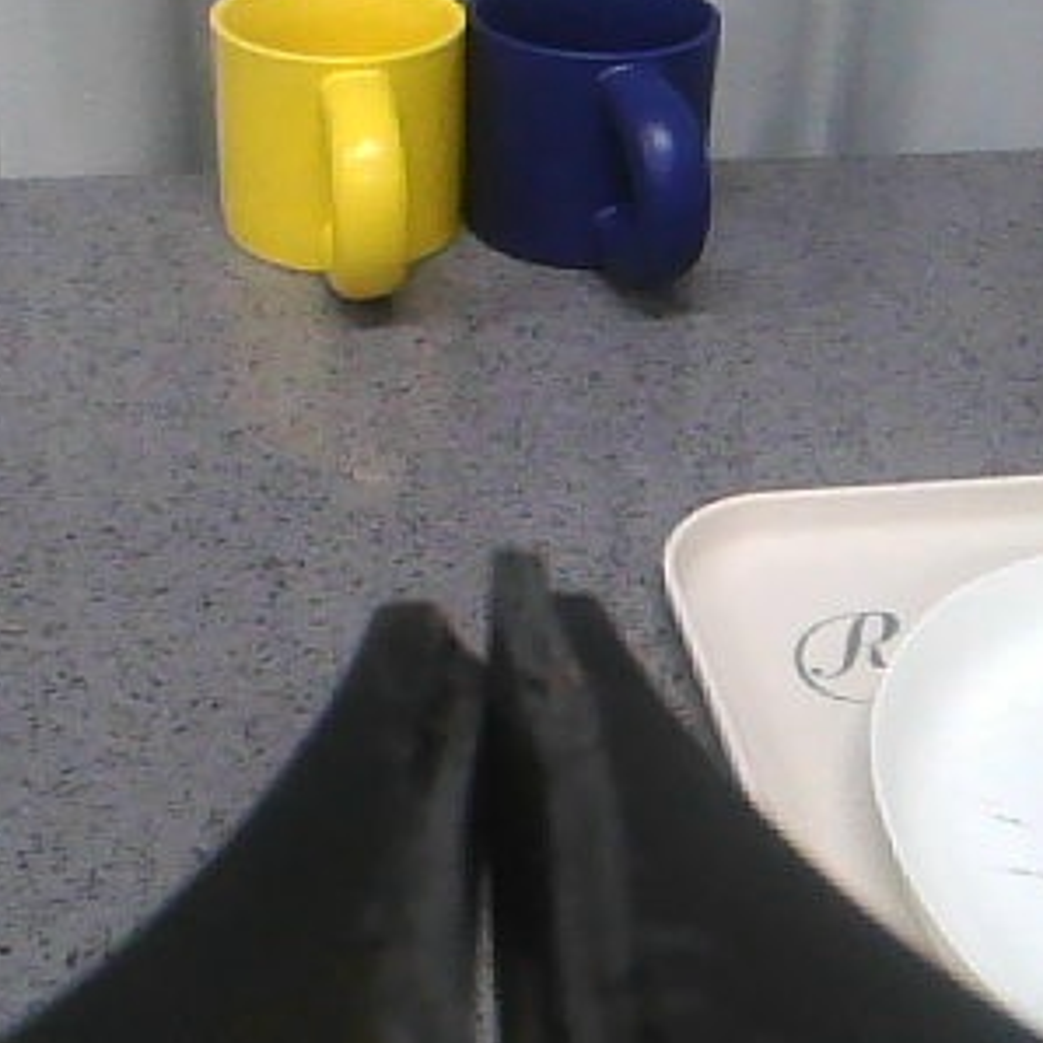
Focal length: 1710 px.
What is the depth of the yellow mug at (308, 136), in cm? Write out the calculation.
True size ≈ 8.4 cm
Opposite edges: (218, 136), (460, 136)
Size in the image = 460 - 218 = 242 px
Depth = focal length * true size / size in the image = 1710 * 8.4 / 242 = 59.4 cm
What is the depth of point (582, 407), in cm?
52.7
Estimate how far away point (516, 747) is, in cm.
10.4
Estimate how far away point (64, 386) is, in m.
0.531
